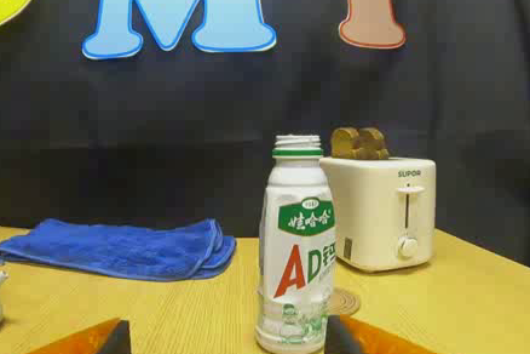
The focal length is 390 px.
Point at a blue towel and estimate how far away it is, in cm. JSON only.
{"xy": [119, 250], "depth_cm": 50.8}
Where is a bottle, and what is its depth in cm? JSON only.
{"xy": [297, 232], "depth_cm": 27.2}
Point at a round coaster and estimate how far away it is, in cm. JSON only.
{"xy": [345, 302], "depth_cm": 38.2}
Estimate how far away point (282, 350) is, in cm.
28.0
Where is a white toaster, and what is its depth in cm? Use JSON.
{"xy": [382, 189], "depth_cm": 45.6}
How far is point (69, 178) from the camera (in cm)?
68.7
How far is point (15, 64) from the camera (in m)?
0.665
